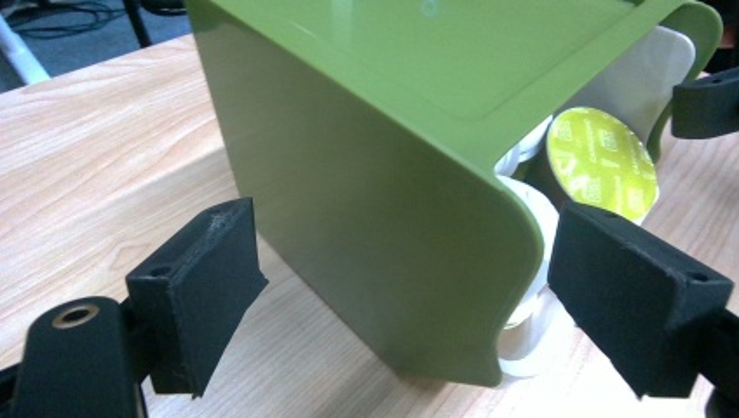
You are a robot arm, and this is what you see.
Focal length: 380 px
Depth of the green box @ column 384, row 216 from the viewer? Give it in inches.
Its depth is about 4.1 inches.
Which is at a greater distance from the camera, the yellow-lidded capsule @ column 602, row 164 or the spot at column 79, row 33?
That would be the spot at column 79, row 33.
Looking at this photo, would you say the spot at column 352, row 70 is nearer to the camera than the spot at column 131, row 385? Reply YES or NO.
NO
